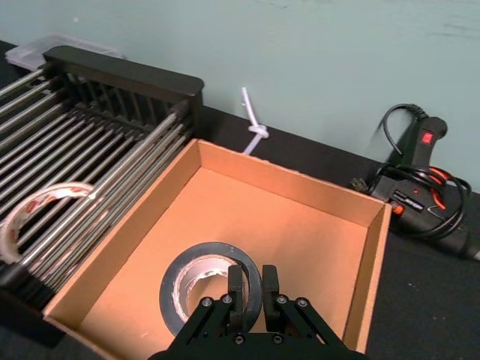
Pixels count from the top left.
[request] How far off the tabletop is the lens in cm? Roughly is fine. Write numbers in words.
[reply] Twenty-four centimetres
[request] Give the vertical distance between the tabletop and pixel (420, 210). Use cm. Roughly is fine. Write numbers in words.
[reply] Three centimetres
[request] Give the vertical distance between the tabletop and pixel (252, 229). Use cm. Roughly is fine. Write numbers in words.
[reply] Zero centimetres
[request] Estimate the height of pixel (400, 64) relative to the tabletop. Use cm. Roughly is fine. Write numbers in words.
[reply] Eleven centimetres
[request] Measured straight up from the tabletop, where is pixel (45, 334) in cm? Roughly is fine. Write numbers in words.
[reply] Two centimetres
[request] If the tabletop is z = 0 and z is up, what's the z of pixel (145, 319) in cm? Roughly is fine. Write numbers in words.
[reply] Zero centimetres
